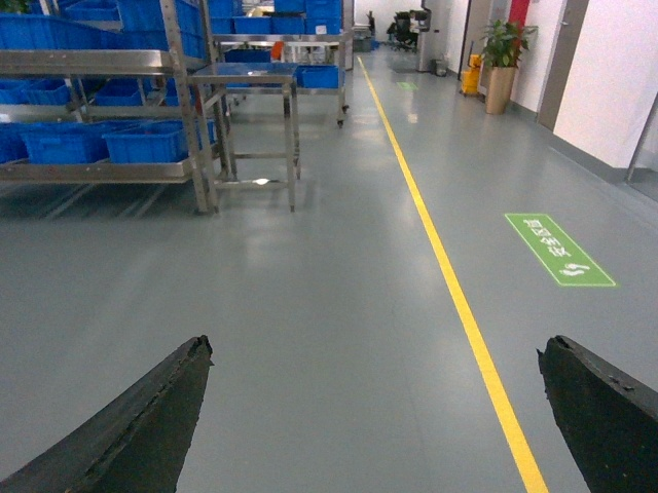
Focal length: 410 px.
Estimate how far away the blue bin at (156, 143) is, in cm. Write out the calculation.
Physical size ≈ 39.3 cm
Edge pixels: (109, 151), (185, 139)
Apparent size = √((185 - 109)² + (151 - 139)²) = 77 px
Depth = focal length × physical size / apparent size = 410 × 39.3 / 77 = 209.3 cm
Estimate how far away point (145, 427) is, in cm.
7.1
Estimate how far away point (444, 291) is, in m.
1.831
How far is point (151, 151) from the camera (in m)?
2.172
